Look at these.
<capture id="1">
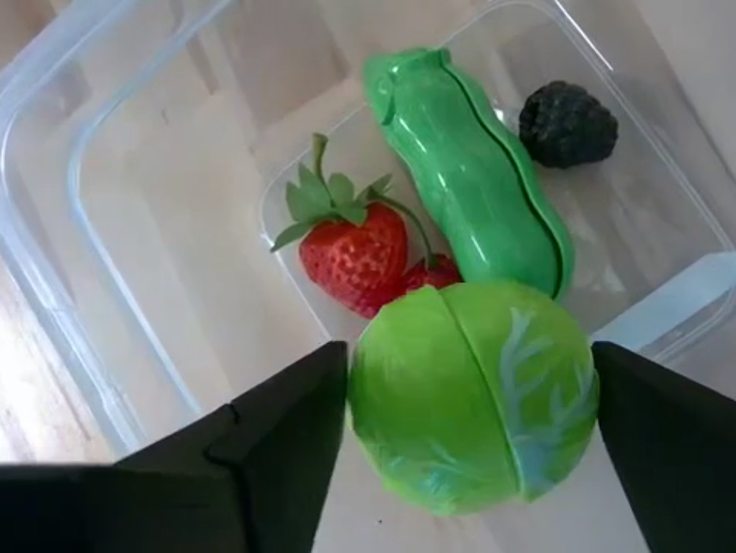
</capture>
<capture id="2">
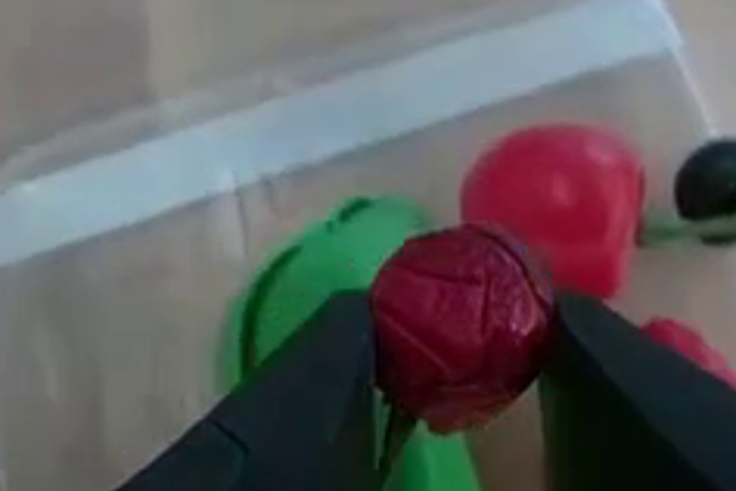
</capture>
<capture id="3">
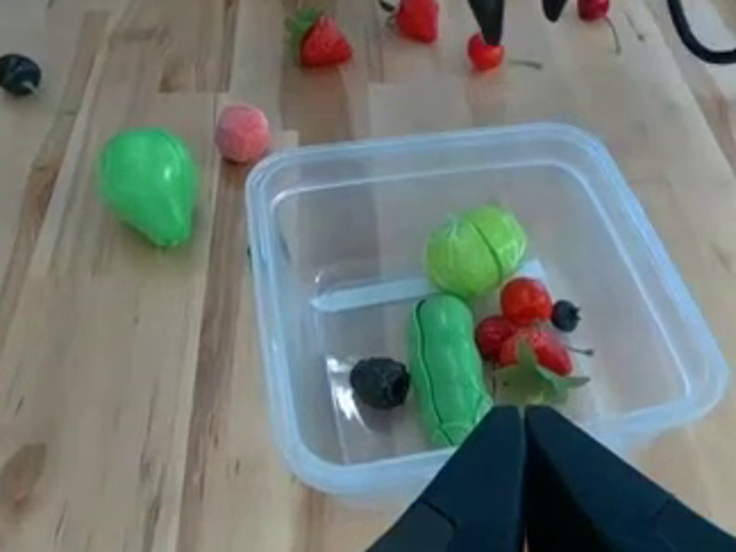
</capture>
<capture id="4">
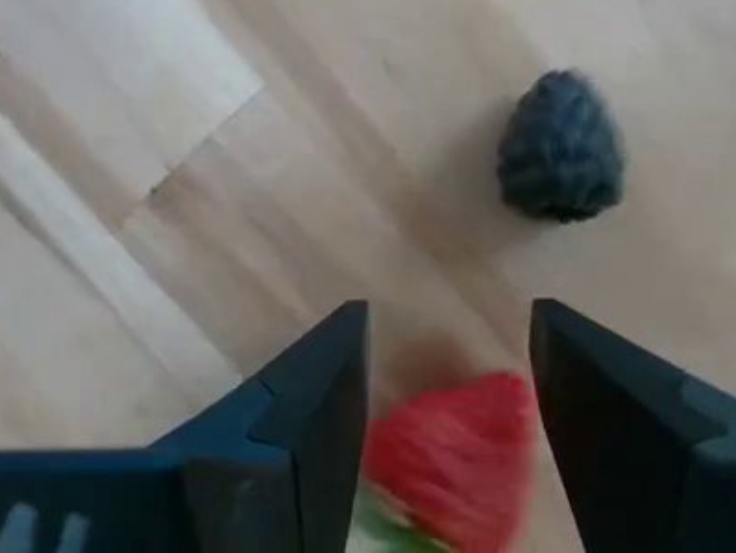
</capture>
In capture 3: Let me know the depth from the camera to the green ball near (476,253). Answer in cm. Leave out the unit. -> 35.6
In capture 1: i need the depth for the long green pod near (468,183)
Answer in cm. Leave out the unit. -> 12.9
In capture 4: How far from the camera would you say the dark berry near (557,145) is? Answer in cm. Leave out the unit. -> 10.3
